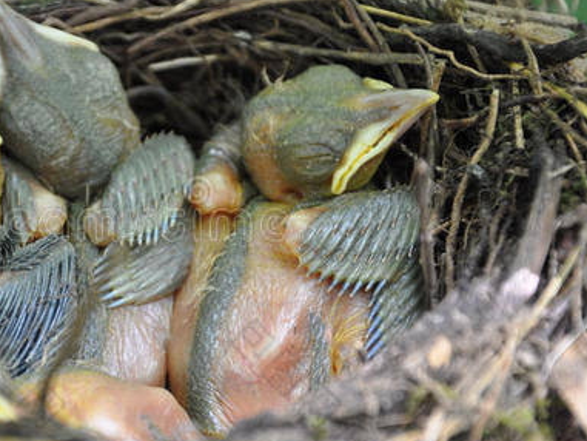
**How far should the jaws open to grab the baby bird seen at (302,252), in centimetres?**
3.4 cm

